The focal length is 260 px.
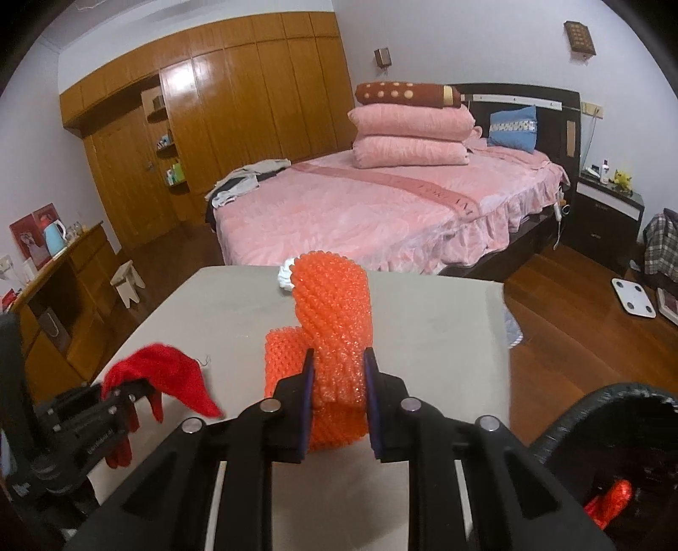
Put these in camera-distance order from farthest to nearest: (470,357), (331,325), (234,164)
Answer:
(234,164) → (470,357) → (331,325)

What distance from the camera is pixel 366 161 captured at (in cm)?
120.7

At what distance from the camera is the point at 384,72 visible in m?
2.17

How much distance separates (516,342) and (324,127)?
11.028ft

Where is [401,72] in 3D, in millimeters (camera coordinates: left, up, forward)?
(-655, 2305, 1990)

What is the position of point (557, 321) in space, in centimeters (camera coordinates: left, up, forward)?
(-89.8, -13.2, 79.0)

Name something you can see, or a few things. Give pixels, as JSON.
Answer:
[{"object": "orange foam net", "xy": [335, 322]}, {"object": "trash bin", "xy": [593, 424]}]

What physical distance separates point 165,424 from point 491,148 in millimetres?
1982

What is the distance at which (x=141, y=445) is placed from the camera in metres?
0.20

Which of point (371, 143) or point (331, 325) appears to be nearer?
point (331, 325)

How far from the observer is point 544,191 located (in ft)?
3.17

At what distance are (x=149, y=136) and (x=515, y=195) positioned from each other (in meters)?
3.54

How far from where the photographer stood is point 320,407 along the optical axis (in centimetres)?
9.5

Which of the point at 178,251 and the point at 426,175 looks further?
the point at 178,251

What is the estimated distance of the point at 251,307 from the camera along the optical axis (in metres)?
0.38

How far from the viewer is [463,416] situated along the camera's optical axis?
0.19 m

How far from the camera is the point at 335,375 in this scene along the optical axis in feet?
0.34

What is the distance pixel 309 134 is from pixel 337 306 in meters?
3.38
